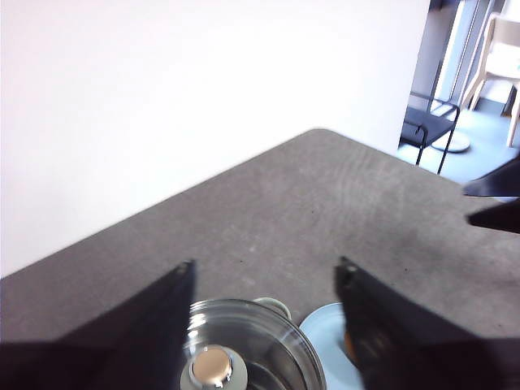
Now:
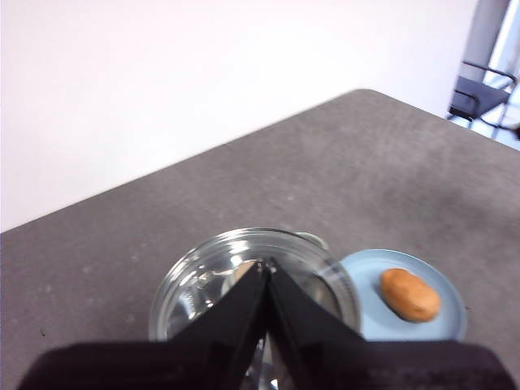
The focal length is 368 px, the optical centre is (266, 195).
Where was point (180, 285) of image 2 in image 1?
hidden
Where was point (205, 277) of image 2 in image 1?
hidden
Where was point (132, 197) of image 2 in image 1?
[84, 258]
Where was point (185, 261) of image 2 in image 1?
hidden
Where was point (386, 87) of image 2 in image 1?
[340, 125]
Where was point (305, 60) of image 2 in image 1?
[260, 106]
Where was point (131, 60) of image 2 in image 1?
[78, 119]
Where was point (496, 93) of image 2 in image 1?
[443, 122]
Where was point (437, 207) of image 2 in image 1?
[395, 250]
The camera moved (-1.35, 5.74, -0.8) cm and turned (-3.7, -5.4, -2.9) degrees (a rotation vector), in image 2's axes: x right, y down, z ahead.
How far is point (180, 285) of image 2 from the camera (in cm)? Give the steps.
In image 1: hidden, so can't triangulate
Depth by eye ~ 45.2 cm
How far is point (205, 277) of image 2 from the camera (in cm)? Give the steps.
In image 1: hidden, so can't triangulate
Depth by eye ~ 47.0 cm
